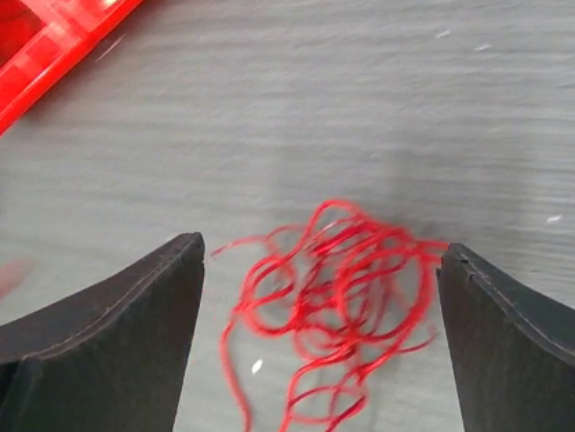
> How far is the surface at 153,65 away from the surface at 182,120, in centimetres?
4.8 cm
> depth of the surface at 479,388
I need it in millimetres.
108 mm
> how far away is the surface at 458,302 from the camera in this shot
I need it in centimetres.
12.4 cm
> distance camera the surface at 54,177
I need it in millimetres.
395 mm
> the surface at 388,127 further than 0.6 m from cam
No
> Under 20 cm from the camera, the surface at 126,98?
No
